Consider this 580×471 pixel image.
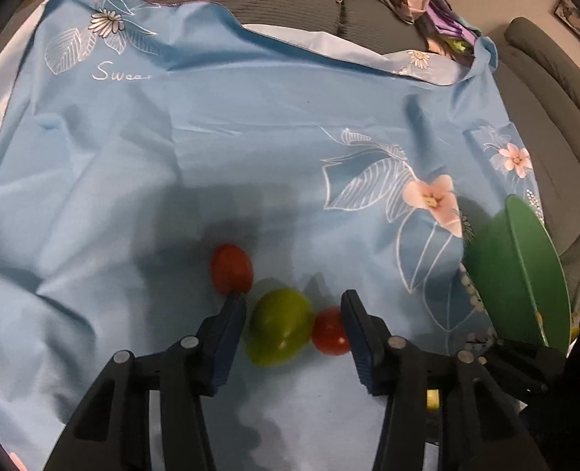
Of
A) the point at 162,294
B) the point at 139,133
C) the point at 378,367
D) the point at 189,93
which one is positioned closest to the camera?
the point at 378,367

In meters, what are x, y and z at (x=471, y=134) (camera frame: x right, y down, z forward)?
(0.465, -0.261, 0.446)

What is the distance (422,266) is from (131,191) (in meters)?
0.211

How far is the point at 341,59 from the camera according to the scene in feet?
1.096

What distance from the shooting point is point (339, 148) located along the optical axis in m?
0.226

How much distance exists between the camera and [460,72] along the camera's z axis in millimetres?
372

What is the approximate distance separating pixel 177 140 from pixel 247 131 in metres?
0.063

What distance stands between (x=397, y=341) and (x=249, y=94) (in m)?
0.274

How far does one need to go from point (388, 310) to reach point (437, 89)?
0.517 metres

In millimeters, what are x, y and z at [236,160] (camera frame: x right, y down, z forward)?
(-40, -56, 172)

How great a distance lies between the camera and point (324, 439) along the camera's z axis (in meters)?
0.105

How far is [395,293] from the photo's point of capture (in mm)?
169

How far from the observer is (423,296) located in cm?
17.2

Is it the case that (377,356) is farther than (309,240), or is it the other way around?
(309,240)

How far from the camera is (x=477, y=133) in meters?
0.446

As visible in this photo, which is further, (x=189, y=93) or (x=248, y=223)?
(x=189, y=93)

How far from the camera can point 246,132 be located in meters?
0.199

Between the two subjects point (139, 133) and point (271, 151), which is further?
point (271, 151)

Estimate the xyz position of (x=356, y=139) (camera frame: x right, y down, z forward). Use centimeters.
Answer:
(7.2, -10.5, 24.2)

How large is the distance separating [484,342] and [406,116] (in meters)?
0.341

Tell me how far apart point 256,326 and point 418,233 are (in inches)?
5.47

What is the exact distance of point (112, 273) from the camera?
0.324ft

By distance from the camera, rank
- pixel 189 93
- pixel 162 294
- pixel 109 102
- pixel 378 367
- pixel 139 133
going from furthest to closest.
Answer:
pixel 189 93 → pixel 109 102 → pixel 139 133 → pixel 162 294 → pixel 378 367
